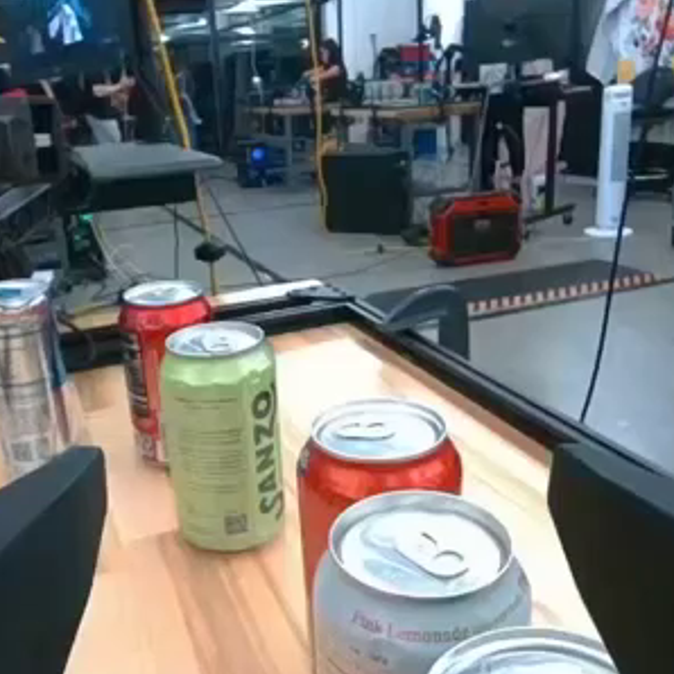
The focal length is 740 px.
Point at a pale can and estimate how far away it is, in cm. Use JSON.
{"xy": [421, 586], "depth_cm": 19.7}
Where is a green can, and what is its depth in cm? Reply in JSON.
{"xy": [215, 378], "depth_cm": 38.2}
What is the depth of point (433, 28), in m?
4.942
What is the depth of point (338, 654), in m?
0.212
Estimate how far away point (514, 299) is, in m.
3.379
